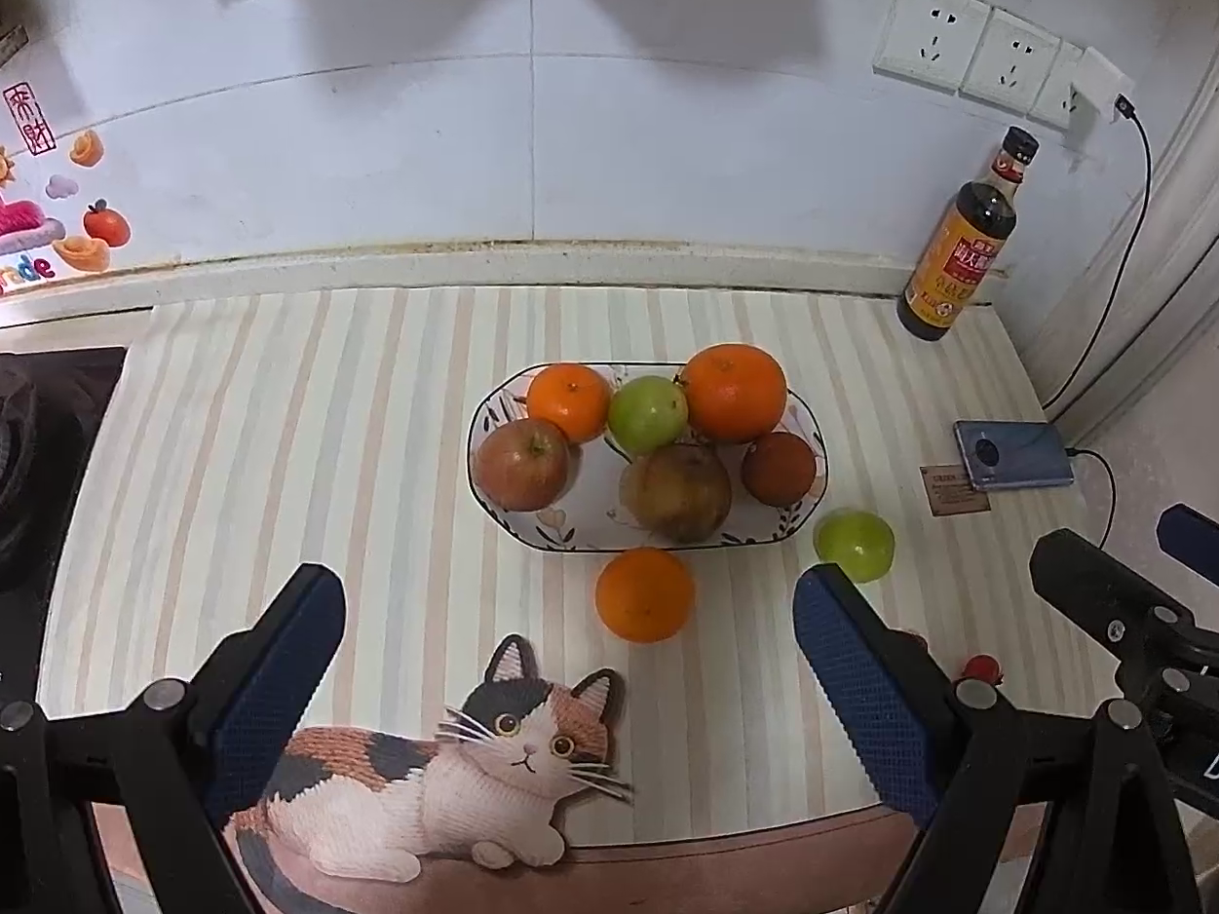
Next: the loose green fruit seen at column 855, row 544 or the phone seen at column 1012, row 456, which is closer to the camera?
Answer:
the loose green fruit
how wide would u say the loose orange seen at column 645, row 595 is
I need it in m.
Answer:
0.065m
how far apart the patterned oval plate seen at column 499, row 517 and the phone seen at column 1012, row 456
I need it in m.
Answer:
0.493m
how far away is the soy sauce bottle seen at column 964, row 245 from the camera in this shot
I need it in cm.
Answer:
45.2cm
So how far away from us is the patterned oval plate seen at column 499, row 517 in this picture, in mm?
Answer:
410mm
